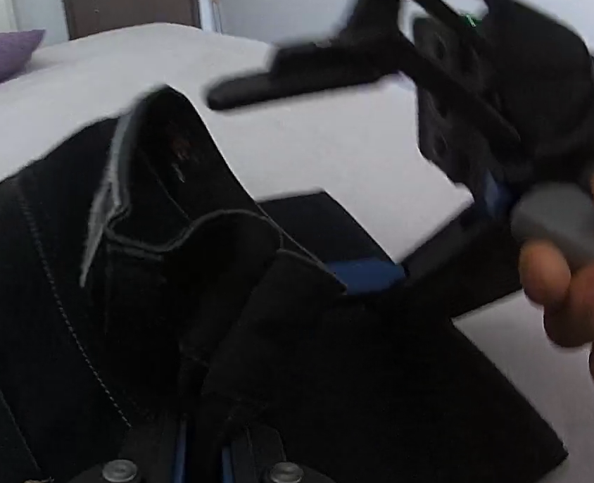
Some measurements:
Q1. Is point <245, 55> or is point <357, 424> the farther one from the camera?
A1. point <245, 55>

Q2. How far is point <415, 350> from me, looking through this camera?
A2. roughly 20.5 cm

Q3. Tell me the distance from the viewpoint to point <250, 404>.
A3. roughly 10.2 cm

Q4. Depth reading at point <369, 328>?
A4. roughly 21.1 cm

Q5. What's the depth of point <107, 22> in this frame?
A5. roughly 244.2 cm

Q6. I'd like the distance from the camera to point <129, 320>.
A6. roughly 10.4 cm

